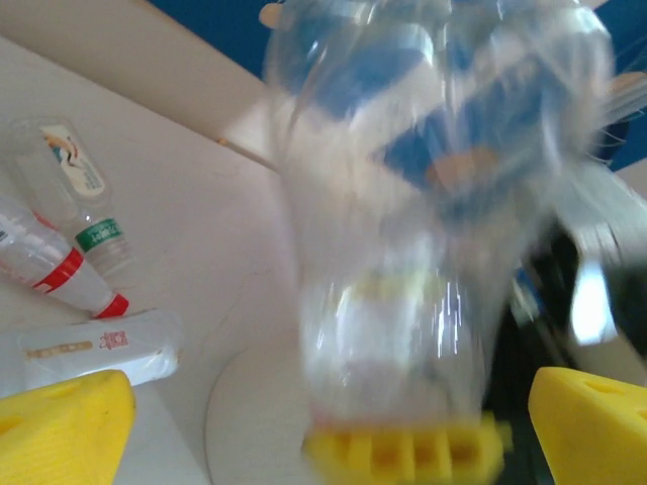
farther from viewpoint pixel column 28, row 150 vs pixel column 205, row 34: Pixel column 205, row 34.
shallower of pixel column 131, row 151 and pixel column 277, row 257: Pixel column 131, row 151.
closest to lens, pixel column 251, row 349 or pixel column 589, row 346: Pixel column 589, row 346.
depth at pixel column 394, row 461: 121 mm.
